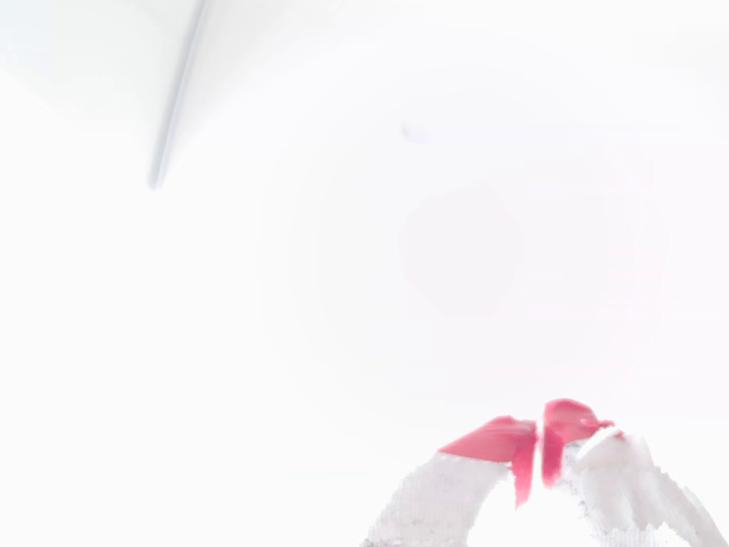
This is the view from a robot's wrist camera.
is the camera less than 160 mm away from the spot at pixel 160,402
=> Nope
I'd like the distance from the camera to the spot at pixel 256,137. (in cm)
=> 24 cm
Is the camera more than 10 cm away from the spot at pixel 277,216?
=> Yep
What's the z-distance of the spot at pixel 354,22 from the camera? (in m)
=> 0.23 m
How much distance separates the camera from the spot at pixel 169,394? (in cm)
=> 25 cm
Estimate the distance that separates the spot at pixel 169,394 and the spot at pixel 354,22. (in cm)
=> 14 cm
